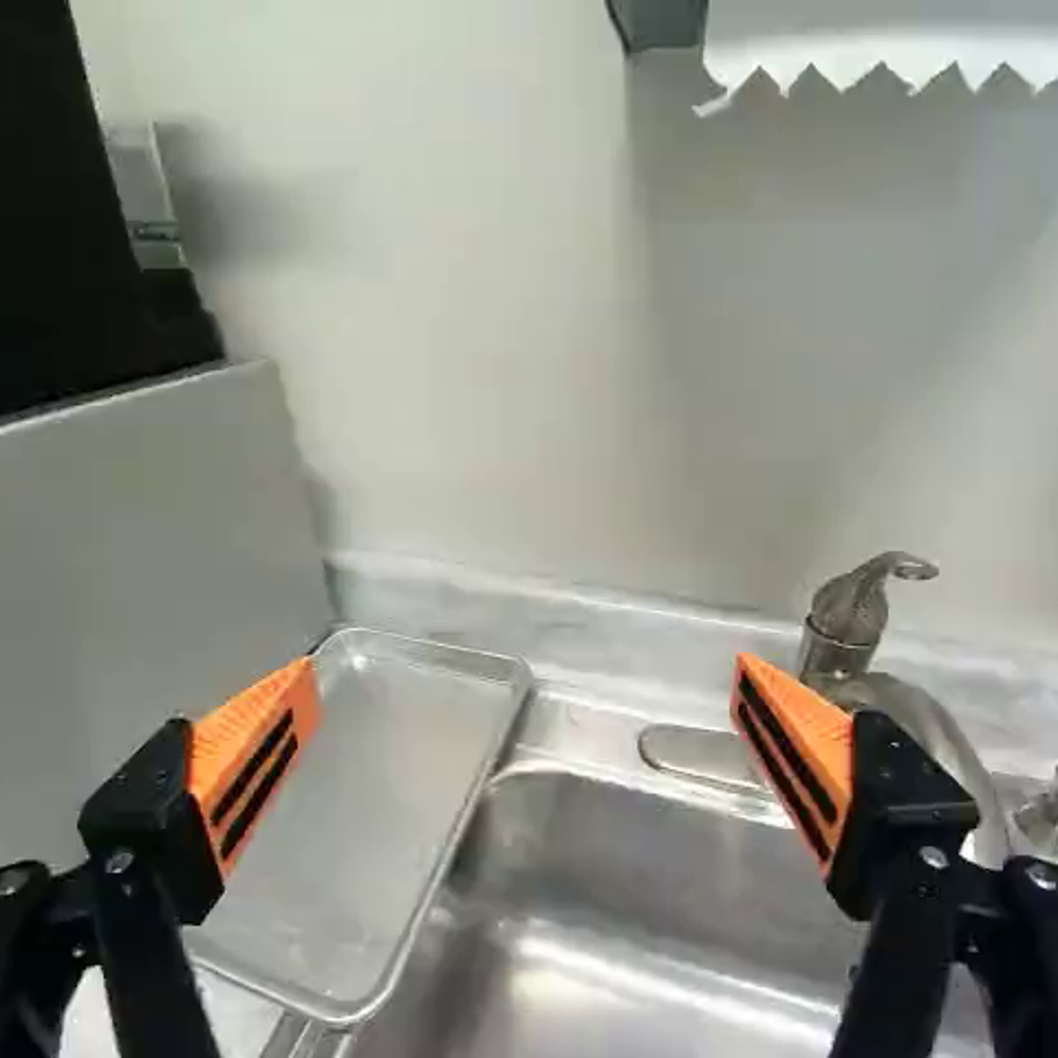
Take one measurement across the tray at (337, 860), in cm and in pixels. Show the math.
Actual span ~ 32.6 cm
Endpoints: (275, 1000), (434, 644)
Span in pixels = sqrt((434 - 275)**2 + (1000 - 644)**2) = 390 px
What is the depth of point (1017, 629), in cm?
45.2
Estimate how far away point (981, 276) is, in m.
0.349
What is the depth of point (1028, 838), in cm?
40.1
